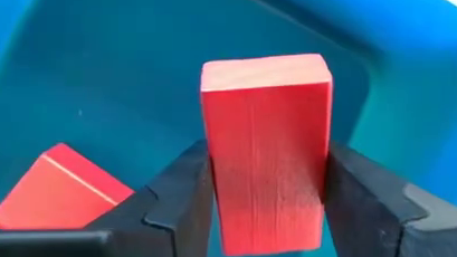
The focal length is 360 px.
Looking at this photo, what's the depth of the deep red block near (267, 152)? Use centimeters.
Roughly 9.0 cm from the viewpoint.
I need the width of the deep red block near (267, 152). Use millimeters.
Something like 30 mm.
